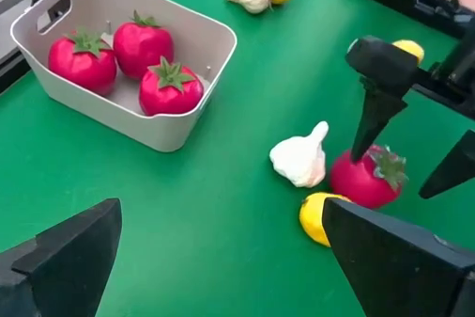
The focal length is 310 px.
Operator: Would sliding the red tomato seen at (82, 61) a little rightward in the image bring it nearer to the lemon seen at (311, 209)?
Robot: Yes
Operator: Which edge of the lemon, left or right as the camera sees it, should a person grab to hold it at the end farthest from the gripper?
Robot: Right
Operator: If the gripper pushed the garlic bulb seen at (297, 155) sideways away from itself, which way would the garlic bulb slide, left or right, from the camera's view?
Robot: Right
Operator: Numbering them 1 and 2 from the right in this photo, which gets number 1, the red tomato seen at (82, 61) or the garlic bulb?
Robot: The garlic bulb
